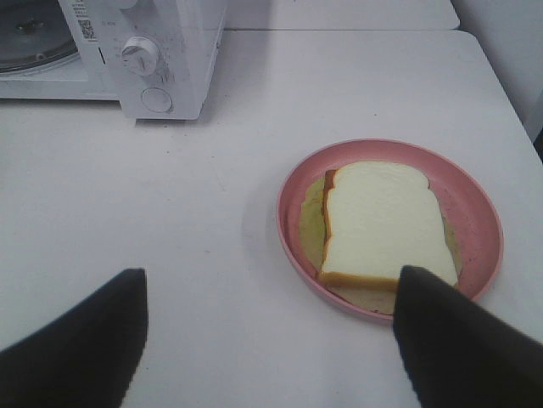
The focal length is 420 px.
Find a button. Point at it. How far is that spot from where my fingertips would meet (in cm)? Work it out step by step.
Where the fingertips would meet: pixel (272, 297), depth ≈ 12.0 cm
Button: pixel (155, 98), depth ≈ 50.1 cm
Forward = object depth - fingertip depth = 50.1 - 12.0 = 38.1 cm
Right of the fingertips ≈ -13.7 cm
Down from the fingertips ≈ -13.6 cm
Straight-line distance = √(forward² + right² + down²) = √(38.1² + (-13.7)² + (-13.6)²) = 42.7 cm
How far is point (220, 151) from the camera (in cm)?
50.5
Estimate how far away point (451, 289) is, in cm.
10.2
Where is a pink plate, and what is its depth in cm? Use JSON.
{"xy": [464, 204], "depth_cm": 42.7}
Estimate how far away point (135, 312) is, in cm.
10.7
